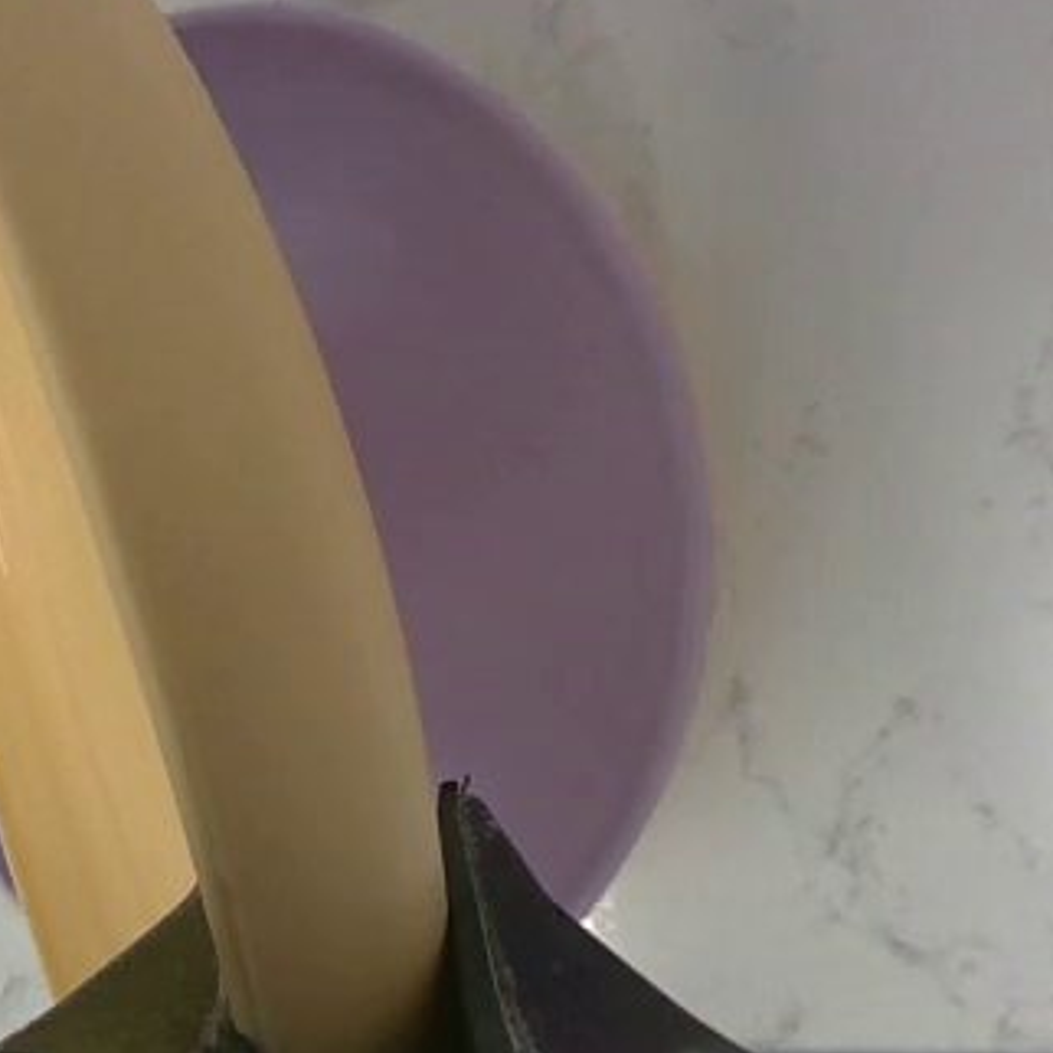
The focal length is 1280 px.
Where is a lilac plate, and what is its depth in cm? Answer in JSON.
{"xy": [501, 361], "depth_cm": 24.2}
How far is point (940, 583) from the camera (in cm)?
23.5
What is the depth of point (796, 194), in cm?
23.3
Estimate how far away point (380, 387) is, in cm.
25.7
